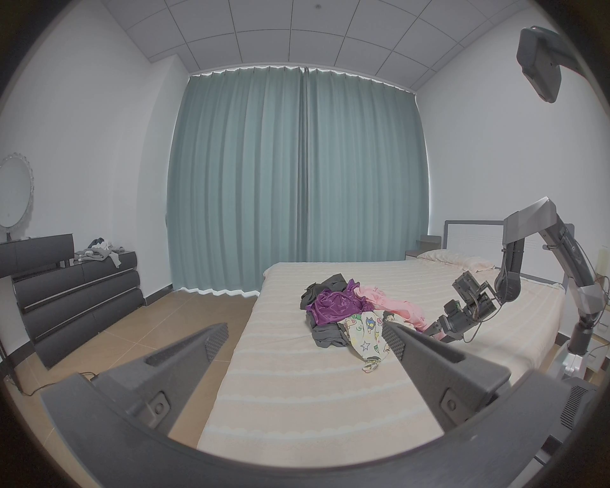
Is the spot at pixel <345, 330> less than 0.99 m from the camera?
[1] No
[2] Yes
2
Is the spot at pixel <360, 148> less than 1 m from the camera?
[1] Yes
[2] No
2
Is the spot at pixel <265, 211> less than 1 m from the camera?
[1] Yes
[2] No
2
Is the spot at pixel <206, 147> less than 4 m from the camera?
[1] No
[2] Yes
2
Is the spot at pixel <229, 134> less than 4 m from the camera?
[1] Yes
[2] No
1
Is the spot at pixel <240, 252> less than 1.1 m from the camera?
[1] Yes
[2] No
2
